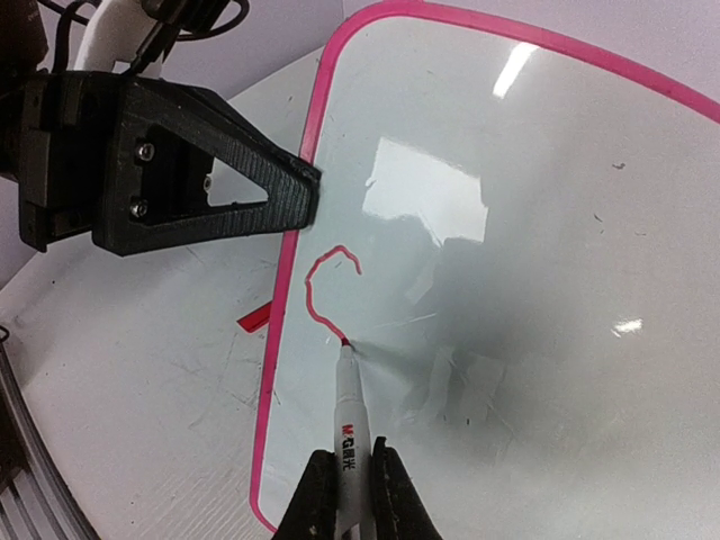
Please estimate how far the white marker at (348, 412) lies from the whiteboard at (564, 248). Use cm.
A straight line from the white marker at (348, 412) to the whiteboard at (564, 248) would be 8.2 centimetres long.
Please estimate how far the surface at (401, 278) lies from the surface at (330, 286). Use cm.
A straight line from the surface at (401, 278) to the surface at (330, 286) would be 2.7 centimetres long.
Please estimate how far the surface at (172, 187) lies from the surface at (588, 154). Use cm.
A straight line from the surface at (172, 187) to the surface at (588, 154) would be 14.6 centimetres long.
